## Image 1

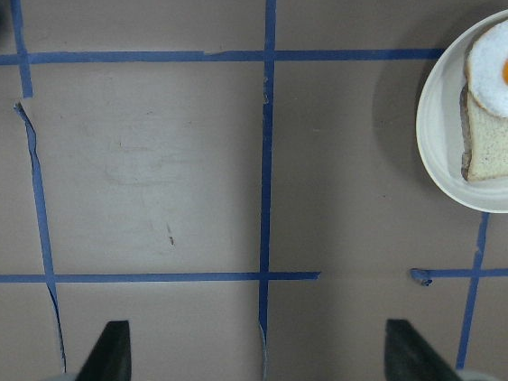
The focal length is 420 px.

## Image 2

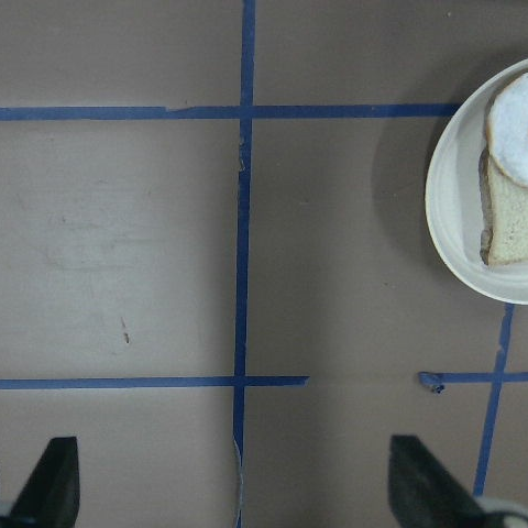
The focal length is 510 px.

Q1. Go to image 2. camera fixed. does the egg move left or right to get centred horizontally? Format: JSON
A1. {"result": "left"}

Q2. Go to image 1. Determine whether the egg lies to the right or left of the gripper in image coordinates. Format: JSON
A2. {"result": "right"}

